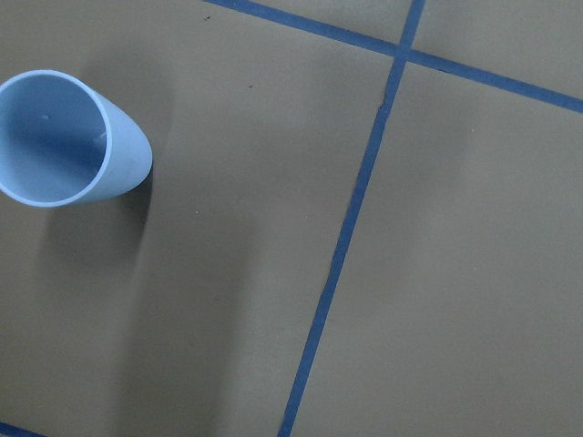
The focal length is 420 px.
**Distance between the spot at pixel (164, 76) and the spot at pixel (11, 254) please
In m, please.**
They're about 0.196 metres apart.

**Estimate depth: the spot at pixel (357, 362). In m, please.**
It's roughly 0.351 metres from the lens.

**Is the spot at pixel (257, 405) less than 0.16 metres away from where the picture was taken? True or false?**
False

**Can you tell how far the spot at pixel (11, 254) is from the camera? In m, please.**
0.351 metres or so.

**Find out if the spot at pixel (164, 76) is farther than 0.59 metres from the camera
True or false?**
False

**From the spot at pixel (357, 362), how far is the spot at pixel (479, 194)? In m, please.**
It comes to 0.171 metres.

